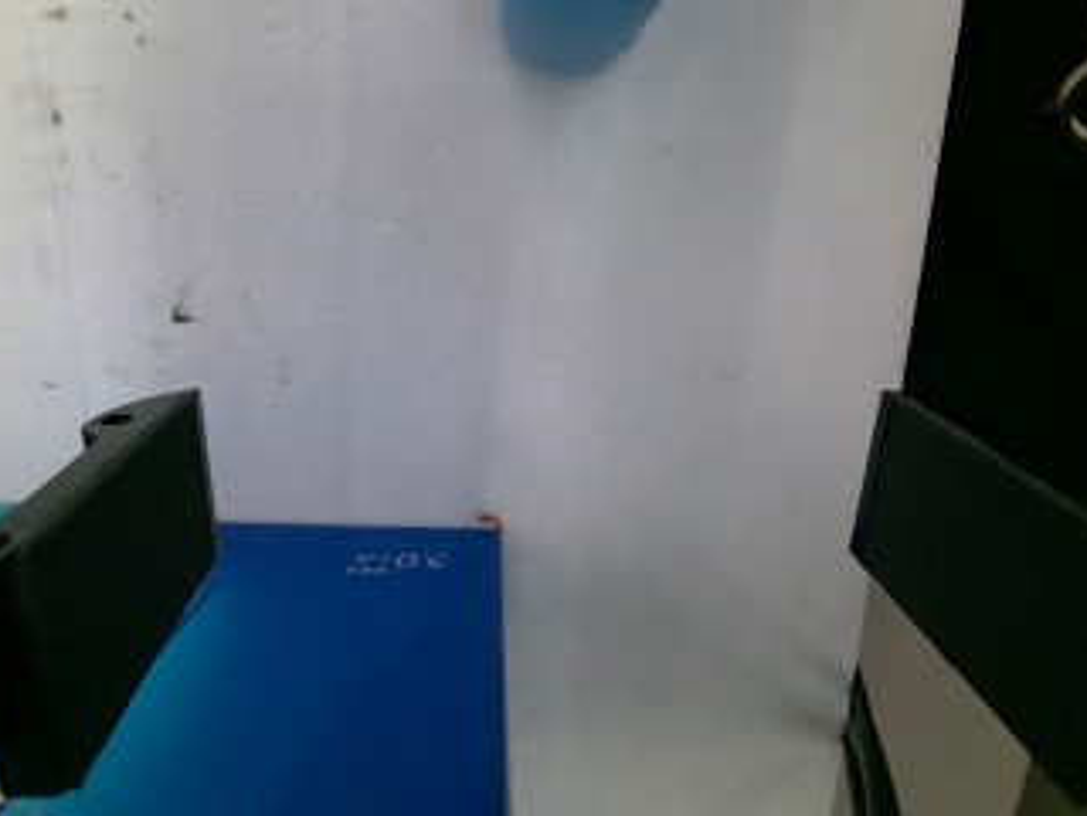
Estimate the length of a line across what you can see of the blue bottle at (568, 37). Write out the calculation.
Real span ≈ 4.2 cm
Edge pixels: (504, 37), (636, 37)
Span in pixels = 636 - 504 = 132 px
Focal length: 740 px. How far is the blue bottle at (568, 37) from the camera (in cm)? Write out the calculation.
Distance = focal length · real span / span in pixels = 740 · 4.2 / 132 = 23.5 cm
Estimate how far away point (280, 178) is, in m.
0.249
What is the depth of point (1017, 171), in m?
0.336
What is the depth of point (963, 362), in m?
0.355
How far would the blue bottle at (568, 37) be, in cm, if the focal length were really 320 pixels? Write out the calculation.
Distance = focal length · real span / span in pixels = 320 · 4.2 / 132 = 10.2 cm
